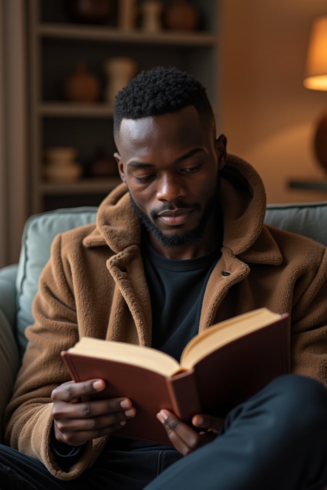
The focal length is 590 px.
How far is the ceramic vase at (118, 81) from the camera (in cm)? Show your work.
Endpoints: (111, 58), (113, 104)
Real size ≈ 22.5 cm
Apparent size = √((113 - 111)² + (104 - 58)²) = 46 px
Distance = focal length × real size / apparent size = 590 × 22.5 / 46 = 288.6 cm
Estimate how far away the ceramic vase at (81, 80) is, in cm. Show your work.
Endpoints: (81, 62), (81, 103)
Real size ≈ 19.6 cm
Apparent size = 103 - 62 = 41 px
Distance = focal length × real size / apparent size = 590 × 19.6 / 41 = 282.0 cm
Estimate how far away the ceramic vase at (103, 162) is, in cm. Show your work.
Endpoints: (85, 166), (117, 166)
Real size ≈ 15.9 cm
Apparent size = 117 - 85 = 32 px
Distance = focal length × real size / apparent size = 590 × 15.9 / 32 = 293.2 cm
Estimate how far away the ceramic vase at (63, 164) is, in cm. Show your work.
Endpoints: (44, 167), (82, 167)
Real size ≈ 18.1 cm
Apparent size = 82 - 44 = 38 px
Distance = focal length × real size / apparent size = 590 × 18.1 / 38 = 281.0 cm
